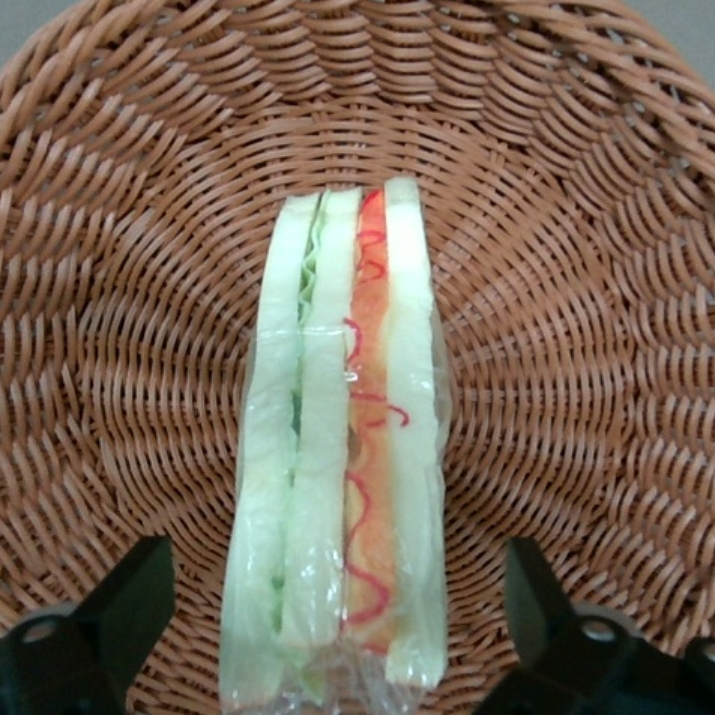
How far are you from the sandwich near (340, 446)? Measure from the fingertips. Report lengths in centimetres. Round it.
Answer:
5 cm.
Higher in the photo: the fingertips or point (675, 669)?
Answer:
The fingertips.
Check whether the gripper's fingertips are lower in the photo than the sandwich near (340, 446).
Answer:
Yes.
